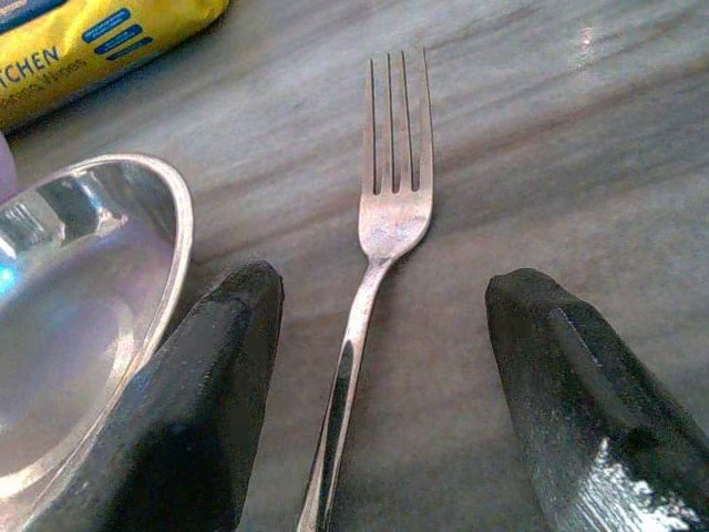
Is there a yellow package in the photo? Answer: Yes, there is a yellow package in the top left corner.
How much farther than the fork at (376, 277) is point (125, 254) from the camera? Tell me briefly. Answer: Approximately 0.044 m.
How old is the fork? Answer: I can't tell the fork's age from the photo.
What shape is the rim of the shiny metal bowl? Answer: The visible part of the bowl's rim is curved and rounded.
